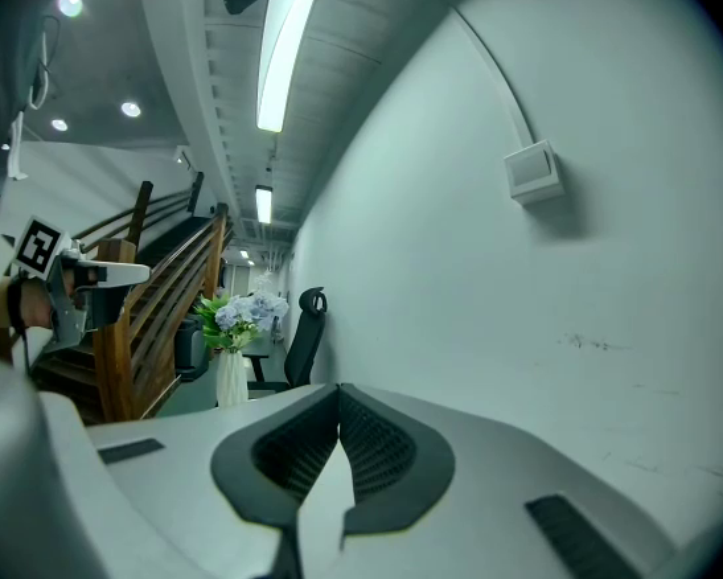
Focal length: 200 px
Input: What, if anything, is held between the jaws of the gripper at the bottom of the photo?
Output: Nothing
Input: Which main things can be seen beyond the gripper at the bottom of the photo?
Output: Staircase, flowers in a white vase, office chair, ceiling lights, wall switch, hand-held device with a marker
Input: Which one is closer up, the wooden stair rail near <161, 312> or point <422, 144>?
Output: Point <422, 144>.
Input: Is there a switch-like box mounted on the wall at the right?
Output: Yes
